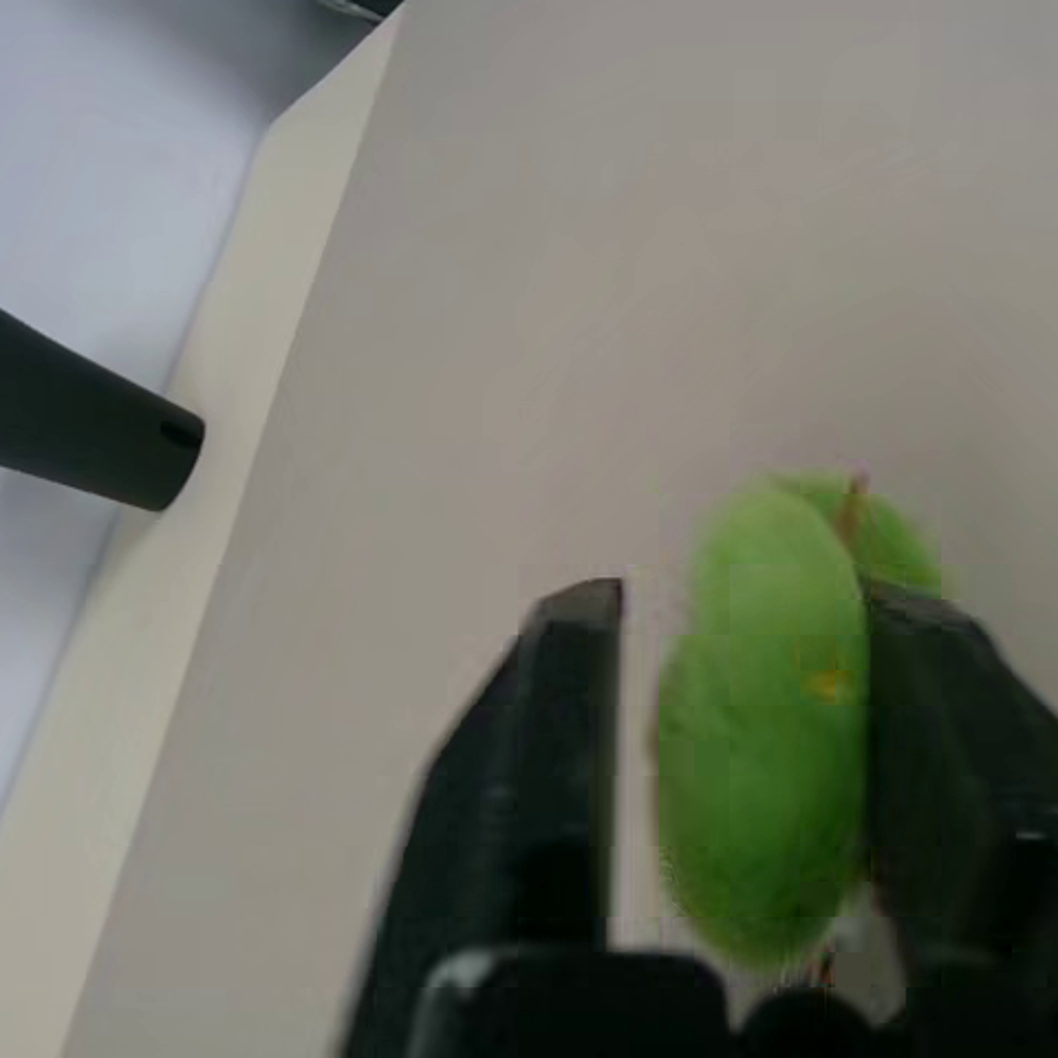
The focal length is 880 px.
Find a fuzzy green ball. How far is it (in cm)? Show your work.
Pixel: (770, 730)
Opposite edges: (659, 684), (866, 739)
Size in the image = √((866 − 659)² + (739 − 684)²) = 214 px
Actual size ≈ 2.2 cm
Distance from the camera = focal length × actual size ÷ size in the image = 880 × 2.2 ÷ 214 = 9.0 cm
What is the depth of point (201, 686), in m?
0.40
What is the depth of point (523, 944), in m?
0.07
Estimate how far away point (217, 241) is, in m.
0.71
